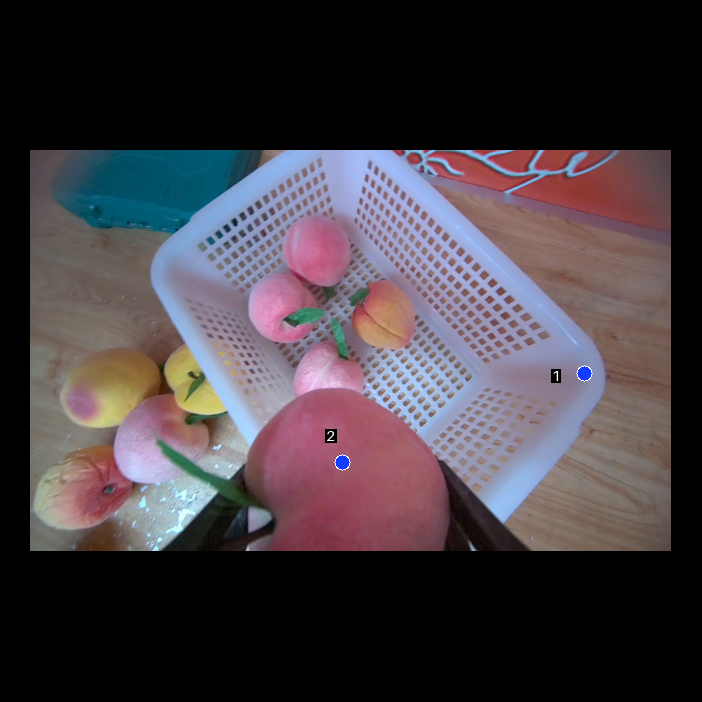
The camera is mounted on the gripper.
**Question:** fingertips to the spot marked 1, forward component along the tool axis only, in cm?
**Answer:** 9.9 centimeters

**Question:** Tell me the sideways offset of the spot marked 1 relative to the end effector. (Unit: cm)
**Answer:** right: 20.2 centimeters

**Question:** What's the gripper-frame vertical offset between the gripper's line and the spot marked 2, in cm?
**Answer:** up: 2.5 centimeters

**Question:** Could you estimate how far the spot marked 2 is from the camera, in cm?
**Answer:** 7.1 centimeters

